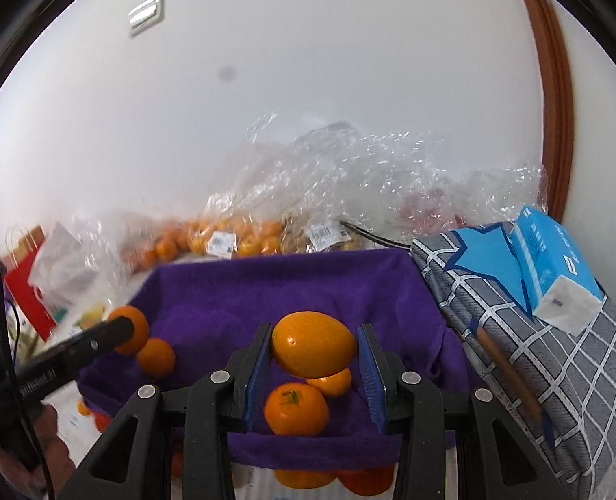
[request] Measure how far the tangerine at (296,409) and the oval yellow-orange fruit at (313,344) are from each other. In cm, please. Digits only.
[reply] 7
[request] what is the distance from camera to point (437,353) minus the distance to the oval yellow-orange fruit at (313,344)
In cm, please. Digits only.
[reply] 6
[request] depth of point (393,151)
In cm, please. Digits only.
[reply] 35
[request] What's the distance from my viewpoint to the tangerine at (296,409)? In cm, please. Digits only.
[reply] 13
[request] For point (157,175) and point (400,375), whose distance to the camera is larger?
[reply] point (157,175)
